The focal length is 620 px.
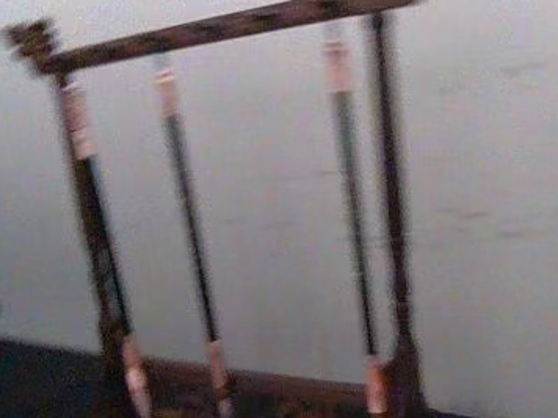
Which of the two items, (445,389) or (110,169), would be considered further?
(110,169)

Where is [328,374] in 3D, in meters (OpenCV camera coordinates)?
(0.049, 0.164, 0.600)

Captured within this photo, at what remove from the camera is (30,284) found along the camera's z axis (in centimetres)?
85.8

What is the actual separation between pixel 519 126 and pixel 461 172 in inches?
2.24

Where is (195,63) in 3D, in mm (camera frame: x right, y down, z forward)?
(-77, -135, 591)

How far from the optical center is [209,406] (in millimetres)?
461

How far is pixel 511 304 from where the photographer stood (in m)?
0.473

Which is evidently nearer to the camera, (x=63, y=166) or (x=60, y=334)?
(x=63, y=166)

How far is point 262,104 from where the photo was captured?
558 mm

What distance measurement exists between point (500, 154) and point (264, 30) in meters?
0.202

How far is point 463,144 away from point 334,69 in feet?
0.571

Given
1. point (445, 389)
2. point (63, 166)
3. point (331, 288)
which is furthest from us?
point (63, 166)

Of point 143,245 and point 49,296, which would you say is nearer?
point 143,245

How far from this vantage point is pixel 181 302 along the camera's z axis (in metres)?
0.694

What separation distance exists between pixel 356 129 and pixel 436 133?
0.227ft

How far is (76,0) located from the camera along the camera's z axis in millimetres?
655

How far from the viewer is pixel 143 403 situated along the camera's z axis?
0.483m

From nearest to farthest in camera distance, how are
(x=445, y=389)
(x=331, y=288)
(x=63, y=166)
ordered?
(x=445, y=389) → (x=331, y=288) → (x=63, y=166)

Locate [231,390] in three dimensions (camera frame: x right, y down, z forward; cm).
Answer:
(-3.4, 13.0, 43.9)

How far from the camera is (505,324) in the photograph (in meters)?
0.481

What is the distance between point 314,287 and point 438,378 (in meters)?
0.141

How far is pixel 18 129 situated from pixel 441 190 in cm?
53.4

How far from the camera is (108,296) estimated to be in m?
0.486
